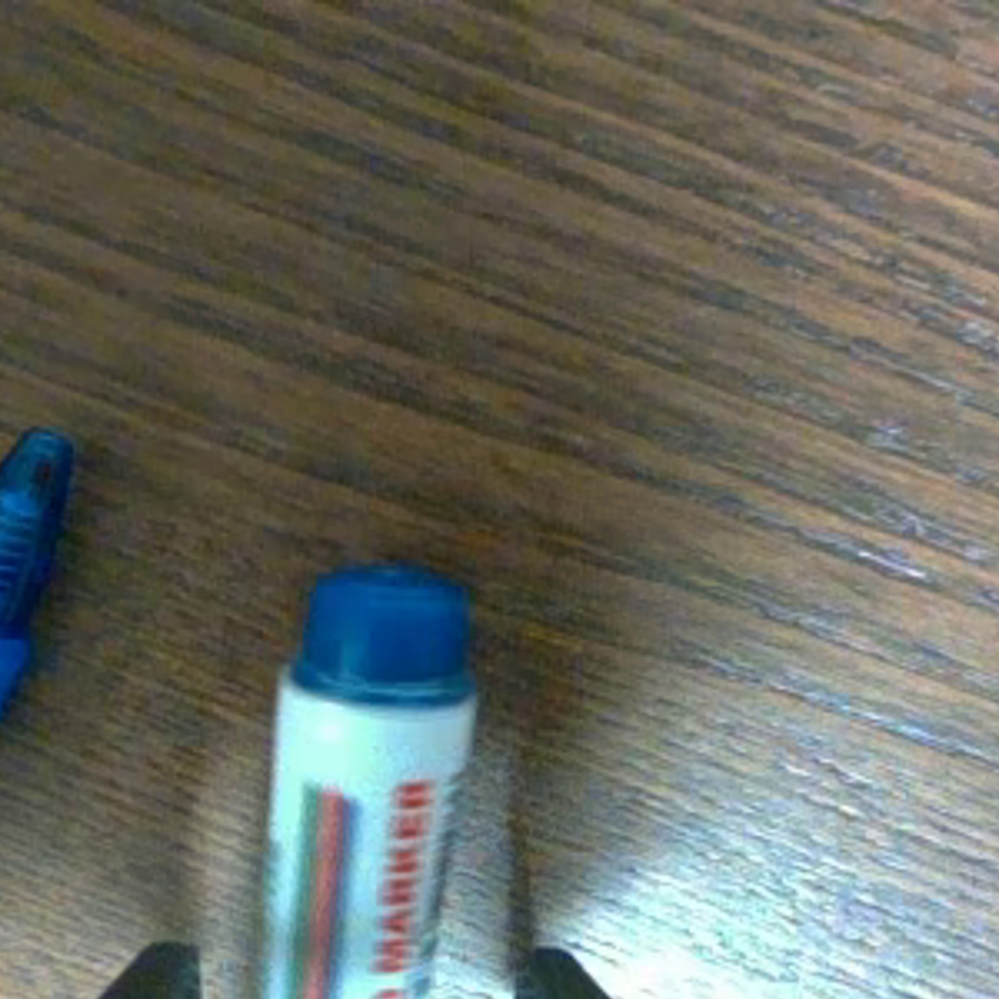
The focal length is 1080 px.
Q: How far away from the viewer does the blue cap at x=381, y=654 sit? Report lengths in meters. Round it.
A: 0.08 meters
